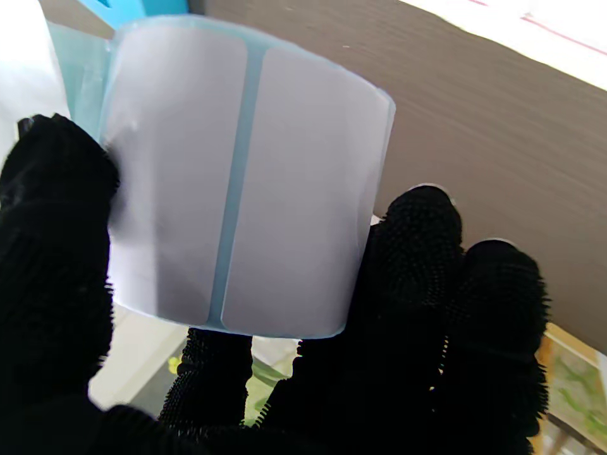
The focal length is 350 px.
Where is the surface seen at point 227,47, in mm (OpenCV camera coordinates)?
(-17, -39, 76)

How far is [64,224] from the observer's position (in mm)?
59

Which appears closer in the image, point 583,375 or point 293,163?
point 293,163

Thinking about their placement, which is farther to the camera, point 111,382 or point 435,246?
point 111,382

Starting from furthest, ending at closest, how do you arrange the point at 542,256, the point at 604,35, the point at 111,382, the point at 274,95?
the point at 111,382, the point at 542,256, the point at 604,35, the point at 274,95

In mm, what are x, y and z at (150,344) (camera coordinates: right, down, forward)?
(-185, 142, 401)

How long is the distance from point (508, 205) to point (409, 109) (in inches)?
4.55

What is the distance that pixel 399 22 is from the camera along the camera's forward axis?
0.751 ft

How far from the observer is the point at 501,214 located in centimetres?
31.7

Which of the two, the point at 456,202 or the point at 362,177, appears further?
the point at 456,202

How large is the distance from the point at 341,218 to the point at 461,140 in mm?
228

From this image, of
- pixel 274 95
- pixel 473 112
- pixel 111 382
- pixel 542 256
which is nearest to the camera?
pixel 274 95

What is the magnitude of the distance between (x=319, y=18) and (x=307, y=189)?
241 millimetres

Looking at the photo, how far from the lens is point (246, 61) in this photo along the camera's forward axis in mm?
76

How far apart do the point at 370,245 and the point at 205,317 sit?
49mm

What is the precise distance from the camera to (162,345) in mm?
398

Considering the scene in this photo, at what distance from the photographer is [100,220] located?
6.7 cm

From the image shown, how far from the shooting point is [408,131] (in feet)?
1.005

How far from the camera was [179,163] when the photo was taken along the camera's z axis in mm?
78

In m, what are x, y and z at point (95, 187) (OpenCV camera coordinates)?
(-0.045, -0.009, 0.071)

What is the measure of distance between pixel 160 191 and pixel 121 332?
0.412 m

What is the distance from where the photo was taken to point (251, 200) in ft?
0.265

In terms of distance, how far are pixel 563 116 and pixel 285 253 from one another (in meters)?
0.212
